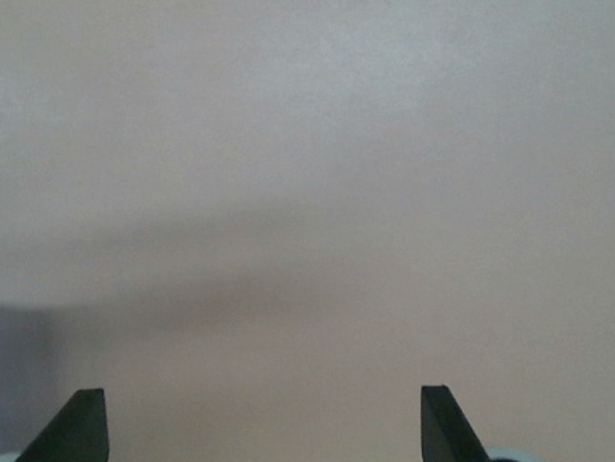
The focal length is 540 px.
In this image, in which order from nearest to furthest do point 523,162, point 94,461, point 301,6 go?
point 94,461 < point 301,6 < point 523,162

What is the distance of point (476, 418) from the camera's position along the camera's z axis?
0.696 metres

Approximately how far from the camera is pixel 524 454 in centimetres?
70.8

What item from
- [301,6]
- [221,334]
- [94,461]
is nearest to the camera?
[94,461]

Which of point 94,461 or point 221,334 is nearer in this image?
point 94,461

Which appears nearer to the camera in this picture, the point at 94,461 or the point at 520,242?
the point at 94,461

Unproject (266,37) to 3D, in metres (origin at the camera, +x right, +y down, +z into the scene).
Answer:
(-0.046, -0.220, 0.596)

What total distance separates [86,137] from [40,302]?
215mm

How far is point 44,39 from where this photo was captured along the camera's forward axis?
0.594 m

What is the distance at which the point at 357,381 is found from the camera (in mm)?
685

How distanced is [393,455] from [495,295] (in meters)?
0.247

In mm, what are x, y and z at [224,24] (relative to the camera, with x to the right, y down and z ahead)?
(-95, -235, 592)

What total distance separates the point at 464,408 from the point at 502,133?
13.76 inches

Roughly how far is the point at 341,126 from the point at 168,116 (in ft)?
0.660

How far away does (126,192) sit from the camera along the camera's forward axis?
632 mm

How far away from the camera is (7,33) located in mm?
592

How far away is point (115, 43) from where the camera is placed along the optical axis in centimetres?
59.5

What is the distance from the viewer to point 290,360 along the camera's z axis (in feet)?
2.225

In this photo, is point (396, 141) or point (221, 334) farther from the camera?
point (221, 334)

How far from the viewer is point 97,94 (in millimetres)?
607

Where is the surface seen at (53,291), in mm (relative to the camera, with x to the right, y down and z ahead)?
(-314, 75, 656)

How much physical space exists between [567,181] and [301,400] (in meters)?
0.423

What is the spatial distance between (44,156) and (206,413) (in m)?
0.376
